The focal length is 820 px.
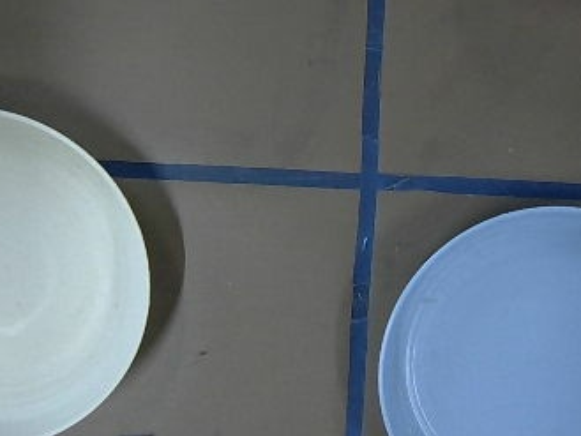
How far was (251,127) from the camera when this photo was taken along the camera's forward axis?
1.569 ft

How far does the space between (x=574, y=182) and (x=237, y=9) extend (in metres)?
0.220

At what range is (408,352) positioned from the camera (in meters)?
0.489

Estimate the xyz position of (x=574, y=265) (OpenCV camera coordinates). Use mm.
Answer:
(166, 28, 474)

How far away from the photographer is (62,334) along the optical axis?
0.500 m

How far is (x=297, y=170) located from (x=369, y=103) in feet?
0.190

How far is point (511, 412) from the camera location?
496 mm

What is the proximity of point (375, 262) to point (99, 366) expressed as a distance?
0.564 ft

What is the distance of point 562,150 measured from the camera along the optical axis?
469 mm

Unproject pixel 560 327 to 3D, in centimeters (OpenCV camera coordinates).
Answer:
(16.0, 6.5, 48.4)

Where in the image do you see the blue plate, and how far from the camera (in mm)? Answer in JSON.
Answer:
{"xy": [550, 369], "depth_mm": 490}

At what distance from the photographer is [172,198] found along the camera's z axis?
19.25 inches

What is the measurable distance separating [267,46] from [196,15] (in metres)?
0.044

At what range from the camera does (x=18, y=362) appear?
50.5 centimetres

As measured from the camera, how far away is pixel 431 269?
1.557 ft

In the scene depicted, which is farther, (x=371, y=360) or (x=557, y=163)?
(x=371, y=360)

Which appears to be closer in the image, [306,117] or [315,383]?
[306,117]
